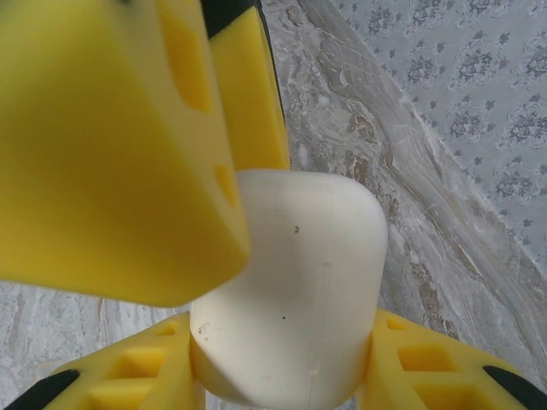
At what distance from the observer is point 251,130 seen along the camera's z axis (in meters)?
0.095

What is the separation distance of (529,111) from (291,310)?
53.2 centimetres

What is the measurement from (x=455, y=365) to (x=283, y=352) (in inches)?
1.31

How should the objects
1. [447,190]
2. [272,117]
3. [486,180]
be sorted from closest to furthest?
[272,117] → [447,190] → [486,180]

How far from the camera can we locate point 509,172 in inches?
19.39

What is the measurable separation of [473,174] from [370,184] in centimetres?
21.6

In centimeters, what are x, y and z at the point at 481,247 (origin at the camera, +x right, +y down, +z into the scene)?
(28.9, 5.9, 46.2)

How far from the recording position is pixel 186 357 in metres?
0.069

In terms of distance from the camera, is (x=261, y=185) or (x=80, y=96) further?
(x=261, y=185)

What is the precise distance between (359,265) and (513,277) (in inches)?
19.95

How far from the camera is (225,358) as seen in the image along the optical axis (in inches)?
2.77

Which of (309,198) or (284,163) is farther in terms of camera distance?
(284,163)

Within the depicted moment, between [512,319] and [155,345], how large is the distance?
49.4 cm

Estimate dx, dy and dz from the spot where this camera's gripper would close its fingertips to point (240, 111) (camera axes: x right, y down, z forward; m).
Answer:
(-0.011, -0.062, 0.001)

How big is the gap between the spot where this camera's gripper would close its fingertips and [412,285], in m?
0.345

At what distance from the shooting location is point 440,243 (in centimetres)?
43.7

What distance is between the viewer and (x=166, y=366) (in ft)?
0.214

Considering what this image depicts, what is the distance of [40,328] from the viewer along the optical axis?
10.04 inches

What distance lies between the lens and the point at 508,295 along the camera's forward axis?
44.0cm

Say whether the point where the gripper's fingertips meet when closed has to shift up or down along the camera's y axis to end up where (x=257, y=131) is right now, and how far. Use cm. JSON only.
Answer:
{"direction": "up", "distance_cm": 5.6}

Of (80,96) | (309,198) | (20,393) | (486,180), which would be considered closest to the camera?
(80,96)

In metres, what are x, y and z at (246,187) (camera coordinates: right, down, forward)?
(-0.006, -0.004, 0.069)

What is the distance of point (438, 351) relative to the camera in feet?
0.224

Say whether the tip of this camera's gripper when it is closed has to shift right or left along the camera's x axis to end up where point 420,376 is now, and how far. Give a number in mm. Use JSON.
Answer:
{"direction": "right", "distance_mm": 25}

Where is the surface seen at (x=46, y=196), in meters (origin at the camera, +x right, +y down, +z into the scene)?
(-0.026, -0.001, 0.038)

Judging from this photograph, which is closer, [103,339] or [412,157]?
[103,339]
